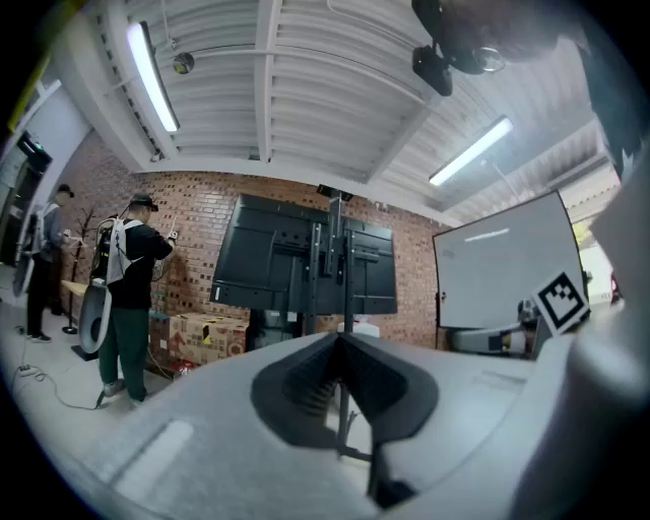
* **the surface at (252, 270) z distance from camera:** 74 centimeters.
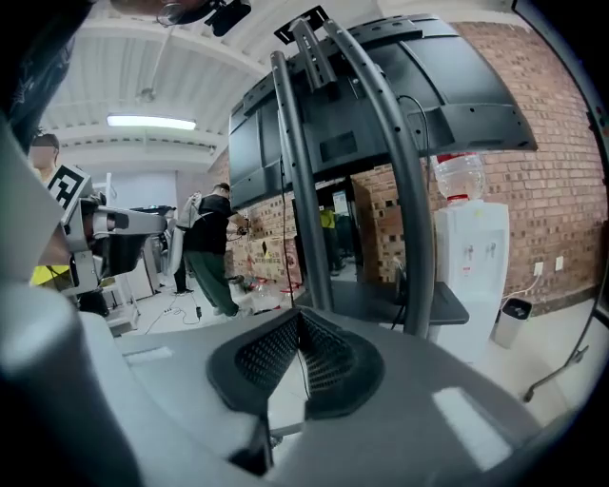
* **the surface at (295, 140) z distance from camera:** 28 centimeters.
